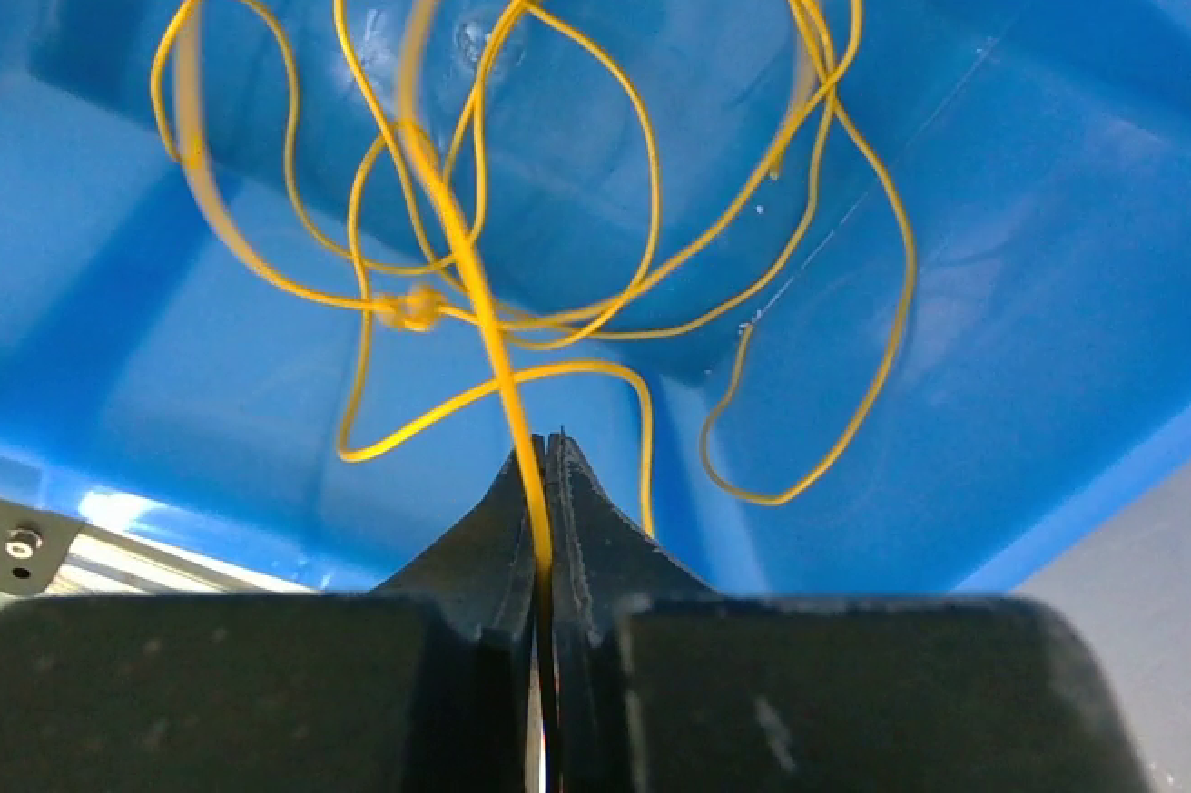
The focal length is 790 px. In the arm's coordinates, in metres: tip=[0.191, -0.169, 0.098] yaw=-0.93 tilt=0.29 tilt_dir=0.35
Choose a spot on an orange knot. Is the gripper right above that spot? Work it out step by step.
Orange knot: pixel (411, 313)
Going straight down, the gripper lands at: (522, 241)
Offset right in the image ≈ -0.029 m
Offset up in the image ≈ -0.004 m
Image right, in the arm's axes = (cos(yaw), sin(yaw)) = (cos(-0.93), sin(-0.93)) = (0.598, -0.802)
Image up, in the arm's axes = (-sin(yaw), cos(yaw)) = (0.802, 0.598)
Move = offset right * image right + offset up * image up = -0.029 * (0.598, -0.802) + (-0.004) * (0.802, 0.598) = (-0.021, 0.021) m
Goal = tip + move = (0.191, -0.169) + (-0.021, 0.021) = (0.170, -0.148) m
Distance to move = sqrt((-0.021)^2 + 0.021^2) = 0.030 m
Lined up (within 0.02 m)? 0.030 >= 0.02, so no
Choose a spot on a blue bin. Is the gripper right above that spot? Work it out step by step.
Blue bin: pixel (46, 352)
Going straight down, the gripper lands at: (522, 241)
Offset right in the image ≈ -0.084 m
Offset up in the image ≈ 0.026 m, ignoring height (the point only appears below the landing spot because of the viewpoint)
Image right, in the arm's axes = (cos(yaw), sin(yaw)) = (cos(-0.93), sin(-0.93)) = (0.598, -0.802)
Image up, in the arm's axes = (-sin(yaw), cos(yaw)) = (0.802, 0.598)
Move = offset right * image right + offset up * image up = -0.084 * (0.598, -0.802) + 0.026 * (0.802, 0.598) = (-0.029, 0.083) m
Goal = tip + move = (0.191, -0.169) + (-0.029, 0.083) = (0.162, -0.086) m
Distance to move = sqrt((-0.029)^2 + 0.083^2) = 0.088 m
Lined up (within 0.02 m)? 0.088 >= 0.02, so no
